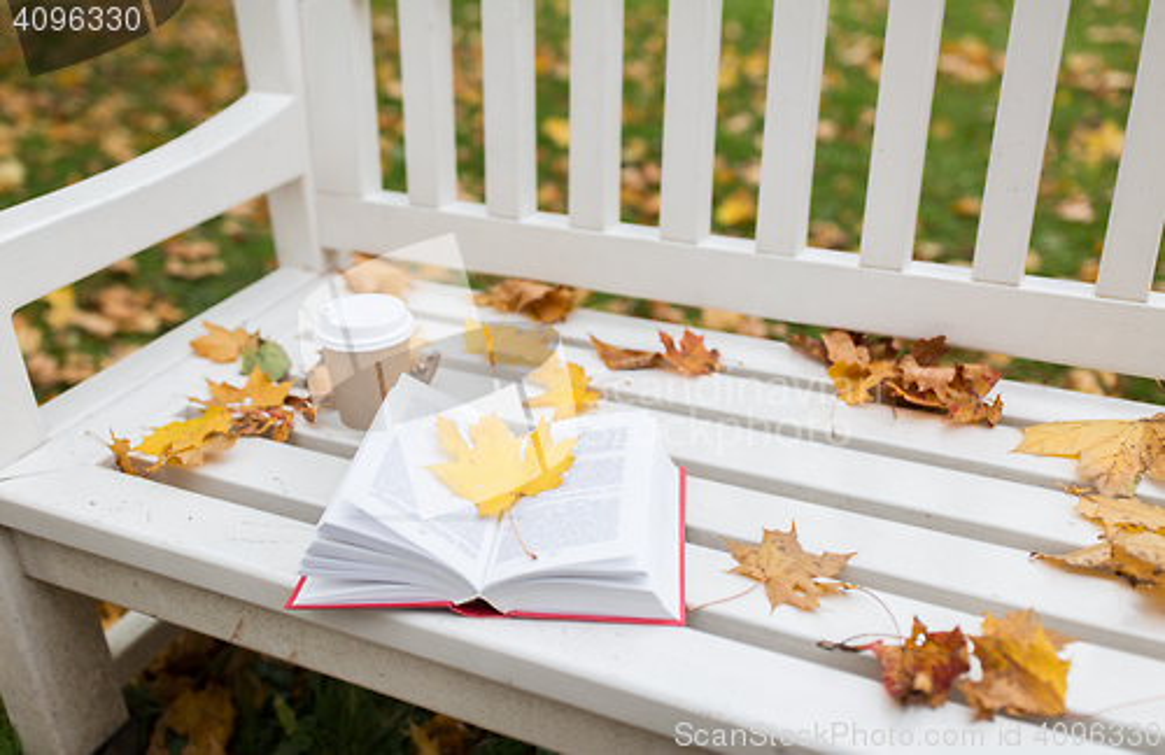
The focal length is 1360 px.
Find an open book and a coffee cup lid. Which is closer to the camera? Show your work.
Open book: pixel (492, 555), depth ≈ 96.7 cm
Coffee cup lid: pixel (362, 322), depth ≈ 110.9 cm
Depths: 96.7 < 110.9
Closer to the camera: open book
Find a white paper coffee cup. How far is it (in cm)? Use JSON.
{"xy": [364, 350], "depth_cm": 110.6}
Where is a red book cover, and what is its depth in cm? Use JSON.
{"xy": [532, 616], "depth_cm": 95.2}
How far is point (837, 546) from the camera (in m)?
1.021
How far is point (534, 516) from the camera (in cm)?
99.3
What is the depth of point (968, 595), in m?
0.975
